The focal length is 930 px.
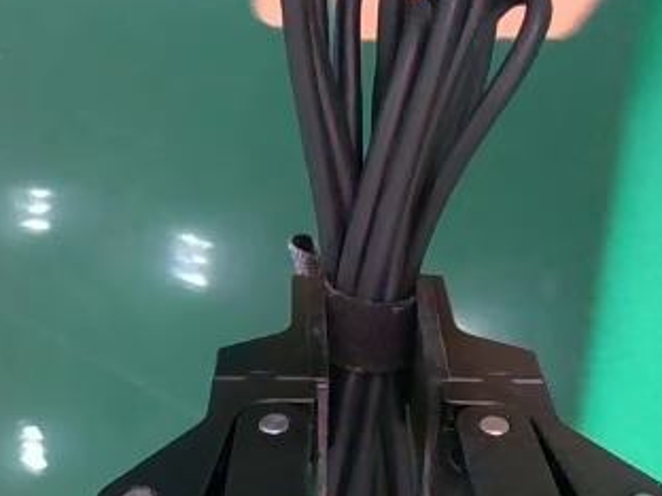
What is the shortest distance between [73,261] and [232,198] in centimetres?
23.4

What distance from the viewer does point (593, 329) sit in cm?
46.6

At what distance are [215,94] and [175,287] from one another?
0.153m

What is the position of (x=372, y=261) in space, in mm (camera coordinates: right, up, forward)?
(7, -2, 153)

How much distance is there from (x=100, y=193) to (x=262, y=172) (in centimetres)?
20.6

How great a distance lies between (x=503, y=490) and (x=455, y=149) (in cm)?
6.5

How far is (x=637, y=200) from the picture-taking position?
446 millimetres

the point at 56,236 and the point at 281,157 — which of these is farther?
the point at 56,236

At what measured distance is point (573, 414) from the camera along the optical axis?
1.564 ft

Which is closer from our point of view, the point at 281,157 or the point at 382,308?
the point at 382,308

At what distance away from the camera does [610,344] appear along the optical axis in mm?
460

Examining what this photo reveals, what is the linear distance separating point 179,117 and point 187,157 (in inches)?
1.23

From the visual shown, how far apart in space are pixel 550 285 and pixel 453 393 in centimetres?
36.4

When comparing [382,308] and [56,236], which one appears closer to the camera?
[382,308]

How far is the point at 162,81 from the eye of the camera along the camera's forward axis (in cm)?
69.9

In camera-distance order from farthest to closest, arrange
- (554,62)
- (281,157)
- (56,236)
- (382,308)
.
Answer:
(56,236) → (281,157) → (554,62) → (382,308)

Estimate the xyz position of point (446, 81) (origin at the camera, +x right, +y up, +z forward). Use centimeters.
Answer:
(1.8, 2.6, 14.8)

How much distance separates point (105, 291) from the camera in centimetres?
78.4

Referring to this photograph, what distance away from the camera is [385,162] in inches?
5.94

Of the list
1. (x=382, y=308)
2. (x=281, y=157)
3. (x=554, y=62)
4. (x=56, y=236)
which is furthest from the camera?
(x=56, y=236)

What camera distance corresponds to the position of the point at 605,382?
463 millimetres

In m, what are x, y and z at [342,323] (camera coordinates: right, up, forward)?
(0.002, -0.013, 0.155)

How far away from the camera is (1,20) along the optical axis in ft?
2.874
